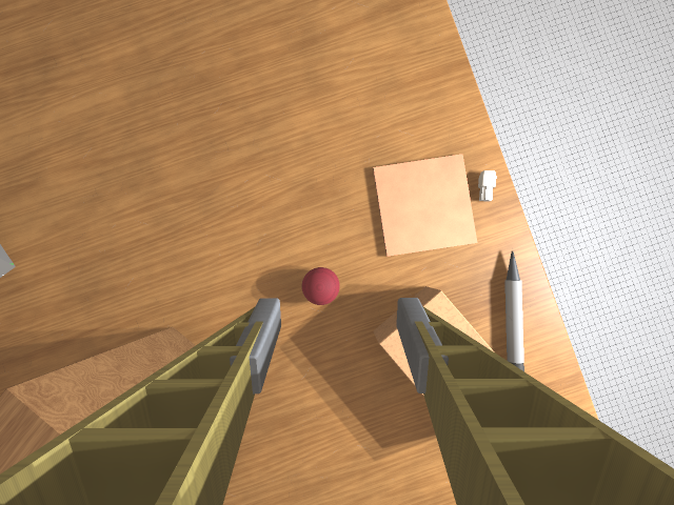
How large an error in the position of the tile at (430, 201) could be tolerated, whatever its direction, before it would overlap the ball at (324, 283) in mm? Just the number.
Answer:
61
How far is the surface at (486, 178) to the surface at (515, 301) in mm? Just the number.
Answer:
138
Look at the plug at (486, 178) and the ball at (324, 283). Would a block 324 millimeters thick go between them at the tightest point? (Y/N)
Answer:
N
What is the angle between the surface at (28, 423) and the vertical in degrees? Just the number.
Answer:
90
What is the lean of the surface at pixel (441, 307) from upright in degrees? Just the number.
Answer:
90
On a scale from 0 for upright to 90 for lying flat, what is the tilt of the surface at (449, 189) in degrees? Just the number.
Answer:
90
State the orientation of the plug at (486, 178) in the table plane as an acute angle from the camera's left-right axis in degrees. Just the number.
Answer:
84
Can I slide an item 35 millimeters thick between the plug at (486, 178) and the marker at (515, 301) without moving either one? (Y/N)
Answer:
Y
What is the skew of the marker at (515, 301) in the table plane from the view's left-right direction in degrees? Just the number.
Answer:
89
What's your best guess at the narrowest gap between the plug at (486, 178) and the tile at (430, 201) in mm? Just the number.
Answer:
11
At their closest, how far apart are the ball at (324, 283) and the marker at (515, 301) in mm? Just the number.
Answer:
184
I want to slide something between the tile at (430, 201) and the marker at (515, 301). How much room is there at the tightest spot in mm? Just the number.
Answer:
38
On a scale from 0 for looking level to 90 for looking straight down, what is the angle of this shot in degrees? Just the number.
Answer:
88
